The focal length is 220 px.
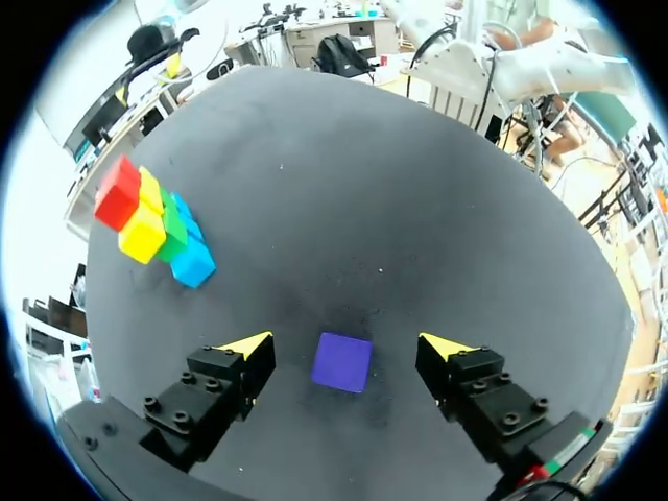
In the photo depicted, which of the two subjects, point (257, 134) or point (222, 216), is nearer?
point (222, 216)

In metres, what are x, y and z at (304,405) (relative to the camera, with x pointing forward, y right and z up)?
(0.127, -0.028, -0.106)

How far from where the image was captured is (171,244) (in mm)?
139

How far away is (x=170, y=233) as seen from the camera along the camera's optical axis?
133 millimetres

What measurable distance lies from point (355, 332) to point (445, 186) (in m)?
0.155

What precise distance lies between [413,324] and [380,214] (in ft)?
0.305

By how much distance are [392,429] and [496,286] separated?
0.134 m

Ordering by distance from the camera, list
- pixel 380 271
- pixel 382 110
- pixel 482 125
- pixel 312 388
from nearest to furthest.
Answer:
pixel 312 388, pixel 380 271, pixel 382 110, pixel 482 125

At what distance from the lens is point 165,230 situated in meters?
0.127

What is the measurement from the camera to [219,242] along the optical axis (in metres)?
0.189

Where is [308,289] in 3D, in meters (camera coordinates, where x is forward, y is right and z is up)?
(0.162, -0.027, -0.026)

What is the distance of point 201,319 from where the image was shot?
0.159m

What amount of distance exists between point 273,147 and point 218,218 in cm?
11.0

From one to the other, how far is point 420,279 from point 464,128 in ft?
0.733

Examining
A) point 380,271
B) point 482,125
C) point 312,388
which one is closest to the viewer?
point 312,388

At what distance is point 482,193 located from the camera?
0.594ft

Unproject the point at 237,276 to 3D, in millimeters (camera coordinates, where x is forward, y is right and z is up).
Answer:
(173, -92, -18)

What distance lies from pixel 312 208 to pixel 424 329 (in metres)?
0.136

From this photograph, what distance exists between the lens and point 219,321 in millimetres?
158

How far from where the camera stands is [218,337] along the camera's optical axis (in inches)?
5.98

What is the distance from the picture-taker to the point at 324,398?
0.129m

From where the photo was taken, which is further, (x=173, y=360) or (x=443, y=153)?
(x=443, y=153)

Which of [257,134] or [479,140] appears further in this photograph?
[257,134]
